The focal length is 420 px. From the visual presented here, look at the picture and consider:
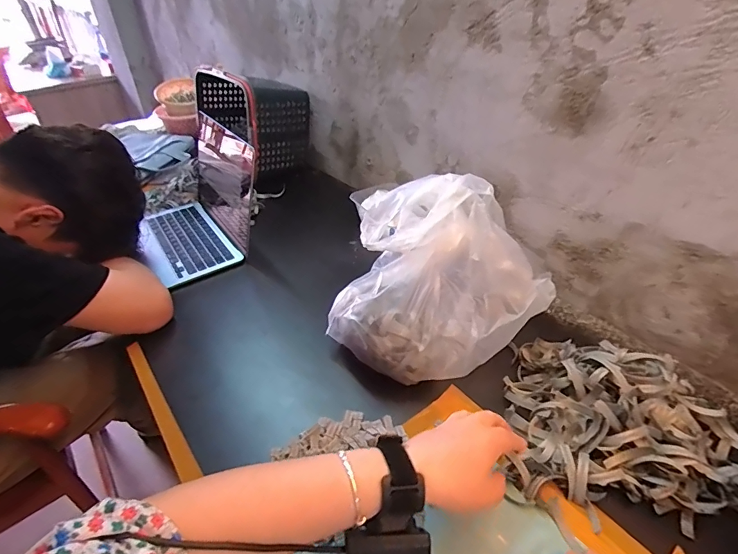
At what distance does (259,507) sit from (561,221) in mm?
555

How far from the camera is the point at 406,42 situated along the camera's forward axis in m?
0.74

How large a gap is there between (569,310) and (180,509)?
0.59 metres

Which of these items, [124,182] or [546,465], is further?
[124,182]

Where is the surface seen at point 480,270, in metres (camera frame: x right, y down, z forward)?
(0.143, -0.009, 0.555)

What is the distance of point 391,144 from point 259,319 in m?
0.47

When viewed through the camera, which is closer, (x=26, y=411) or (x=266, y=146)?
(x=26, y=411)

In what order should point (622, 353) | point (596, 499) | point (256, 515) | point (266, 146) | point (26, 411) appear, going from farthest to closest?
point (266, 146), point (26, 411), point (622, 353), point (596, 499), point (256, 515)

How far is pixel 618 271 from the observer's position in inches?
23.80

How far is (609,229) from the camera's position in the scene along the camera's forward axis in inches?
23.17

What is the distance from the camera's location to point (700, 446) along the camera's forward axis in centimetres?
45.7

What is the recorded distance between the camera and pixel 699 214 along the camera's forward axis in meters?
0.50

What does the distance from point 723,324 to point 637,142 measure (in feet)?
0.78

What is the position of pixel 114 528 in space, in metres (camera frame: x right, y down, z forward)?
(-0.177, 0.174, 0.277)

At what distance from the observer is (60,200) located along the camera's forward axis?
0.63 m

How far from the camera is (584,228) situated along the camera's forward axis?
2.022 ft

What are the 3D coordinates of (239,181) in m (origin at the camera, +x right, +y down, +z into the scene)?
(-0.416, -0.304, 1.302)

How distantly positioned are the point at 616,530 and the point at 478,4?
2.182 ft

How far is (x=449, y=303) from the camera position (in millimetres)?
564

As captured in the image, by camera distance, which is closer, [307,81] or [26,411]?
[26,411]

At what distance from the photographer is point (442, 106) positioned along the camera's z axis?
735 mm

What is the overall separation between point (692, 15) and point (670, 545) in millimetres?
514

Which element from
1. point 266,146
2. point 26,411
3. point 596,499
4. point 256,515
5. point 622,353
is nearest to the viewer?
point 256,515
